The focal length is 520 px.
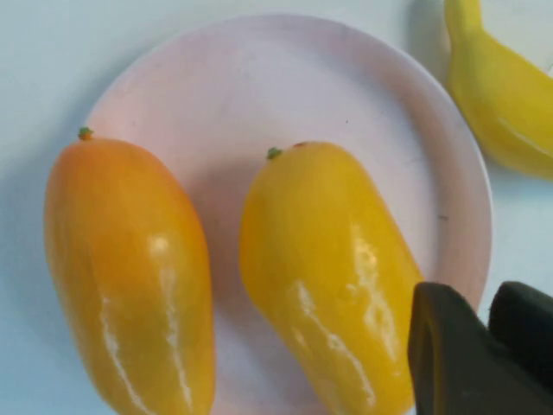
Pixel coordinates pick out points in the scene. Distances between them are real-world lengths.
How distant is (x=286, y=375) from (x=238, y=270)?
0.057 metres

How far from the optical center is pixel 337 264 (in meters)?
0.183

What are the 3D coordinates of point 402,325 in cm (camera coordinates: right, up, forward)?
(4.6, -4.0, 18.7)

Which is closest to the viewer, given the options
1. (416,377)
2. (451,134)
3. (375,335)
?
(416,377)

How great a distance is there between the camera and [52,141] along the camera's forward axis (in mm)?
250

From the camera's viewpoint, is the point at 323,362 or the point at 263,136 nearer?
the point at 323,362

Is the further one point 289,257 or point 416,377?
point 289,257

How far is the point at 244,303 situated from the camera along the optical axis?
0.830 feet

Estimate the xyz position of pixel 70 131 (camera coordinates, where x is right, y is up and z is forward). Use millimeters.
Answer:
(-96, 39, 249)

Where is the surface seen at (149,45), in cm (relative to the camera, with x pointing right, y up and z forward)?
(-5.6, 7.7, 24.0)

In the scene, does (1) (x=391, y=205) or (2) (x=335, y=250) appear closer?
(2) (x=335, y=250)

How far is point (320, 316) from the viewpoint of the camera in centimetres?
18.6

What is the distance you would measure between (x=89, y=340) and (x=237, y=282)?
0.255 ft

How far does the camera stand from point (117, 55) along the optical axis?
0.795 feet

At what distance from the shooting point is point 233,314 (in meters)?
0.254

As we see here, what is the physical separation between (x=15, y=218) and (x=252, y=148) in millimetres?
122

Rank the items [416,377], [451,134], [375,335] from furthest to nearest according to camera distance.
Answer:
[451,134]
[375,335]
[416,377]

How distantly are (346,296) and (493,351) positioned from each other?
103 mm

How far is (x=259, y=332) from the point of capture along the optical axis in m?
0.254

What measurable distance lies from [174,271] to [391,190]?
10.8 cm

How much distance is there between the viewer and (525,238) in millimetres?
242

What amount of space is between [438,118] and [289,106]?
0.066 meters

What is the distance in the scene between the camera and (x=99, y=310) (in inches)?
7.40
